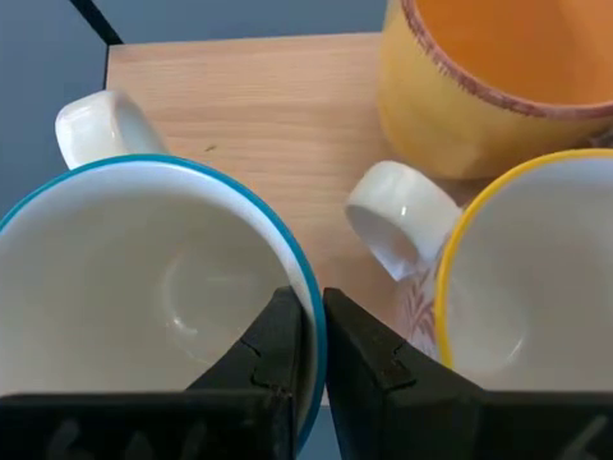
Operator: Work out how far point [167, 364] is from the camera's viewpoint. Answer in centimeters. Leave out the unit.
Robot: 13.1
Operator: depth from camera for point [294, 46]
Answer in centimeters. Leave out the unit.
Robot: 22.5
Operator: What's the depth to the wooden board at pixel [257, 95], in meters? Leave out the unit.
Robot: 0.221
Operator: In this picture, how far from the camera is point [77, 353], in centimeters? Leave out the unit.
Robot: 11.6
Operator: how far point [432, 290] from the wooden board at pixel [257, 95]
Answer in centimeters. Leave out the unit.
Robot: 15.5
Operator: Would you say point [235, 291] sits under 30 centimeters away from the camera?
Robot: yes
